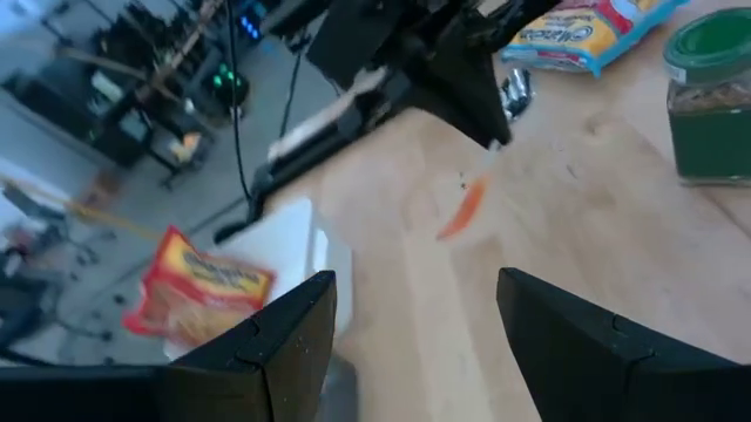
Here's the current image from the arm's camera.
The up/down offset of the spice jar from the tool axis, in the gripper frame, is 71mm up.
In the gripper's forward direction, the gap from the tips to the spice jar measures 122mm.
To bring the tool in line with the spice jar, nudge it right.
